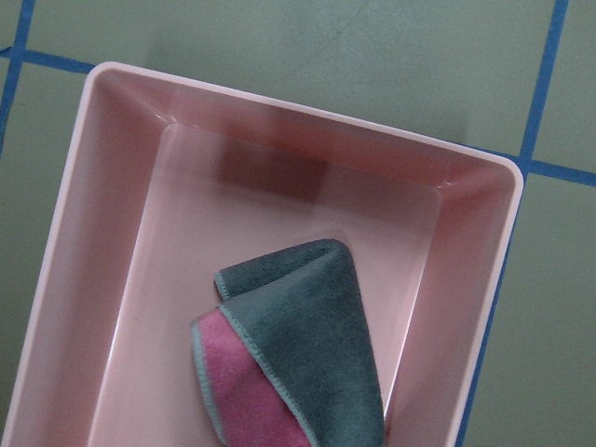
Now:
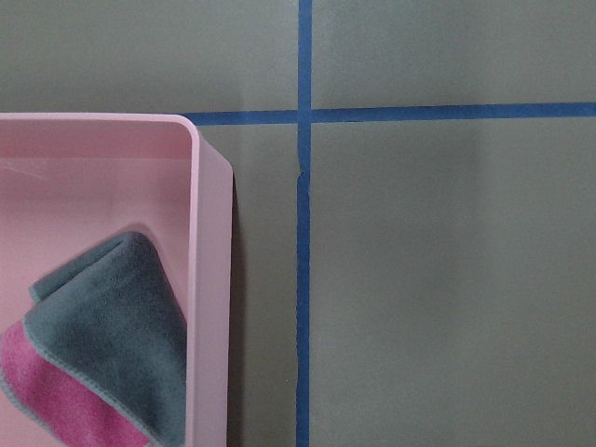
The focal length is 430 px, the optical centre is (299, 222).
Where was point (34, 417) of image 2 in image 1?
[217, 416]
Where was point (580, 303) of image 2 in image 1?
out of view
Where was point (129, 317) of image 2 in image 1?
[332, 329]
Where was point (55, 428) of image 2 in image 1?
[230, 429]
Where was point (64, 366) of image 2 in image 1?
[269, 370]
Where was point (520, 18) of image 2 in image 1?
out of view
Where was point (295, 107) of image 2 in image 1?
[516, 153]
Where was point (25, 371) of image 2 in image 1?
[229, 368]
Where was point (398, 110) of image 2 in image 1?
out of view
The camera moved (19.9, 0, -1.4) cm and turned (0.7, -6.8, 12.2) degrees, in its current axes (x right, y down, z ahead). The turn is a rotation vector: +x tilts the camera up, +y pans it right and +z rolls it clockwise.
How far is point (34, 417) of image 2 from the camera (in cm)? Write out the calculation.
In image 1: (217, 416)
Lens distortion: small
Corrected for the turn = (217, 416) rotated by (-0.7, 6.8, -12.2) degrees = (311, 428)
Disparity in x = 311 - 34 = 277 px
Pixels from centre = 311 - 299 = 12 px
Depth = (focal length * move right - pixels from centre * move ahead) / disparity = (430 * 19.9 - 12 * (-1.4)) / 277 = (8557 - (-16.8)) / 277 = 8573.8 / 277 = 31.0 cm
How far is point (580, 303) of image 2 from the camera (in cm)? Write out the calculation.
In image 1: out of view, so can't triangulate
Estimated depth: about 31.1 cm
